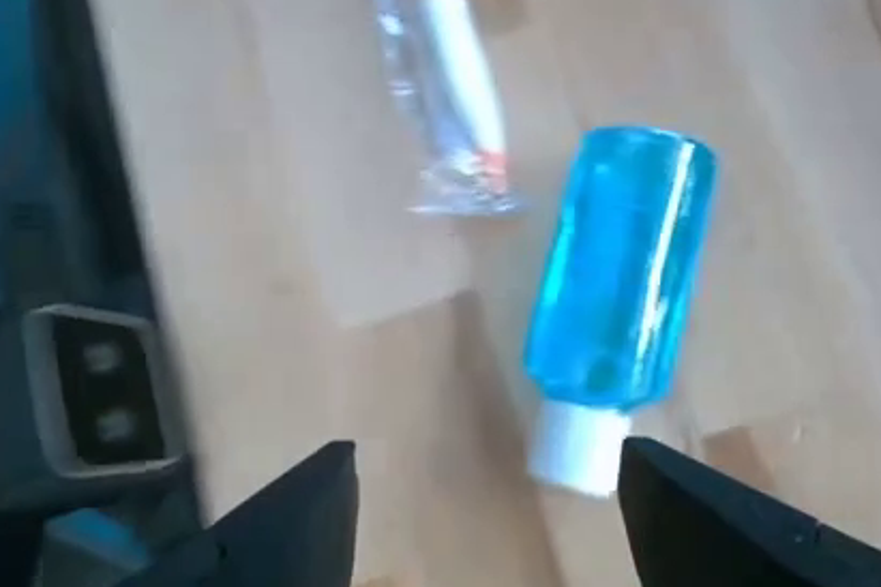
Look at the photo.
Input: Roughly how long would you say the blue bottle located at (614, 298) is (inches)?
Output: 3.5 in
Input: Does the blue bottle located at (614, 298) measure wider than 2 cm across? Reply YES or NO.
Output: YES
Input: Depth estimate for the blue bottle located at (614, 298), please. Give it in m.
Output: 0.167 m
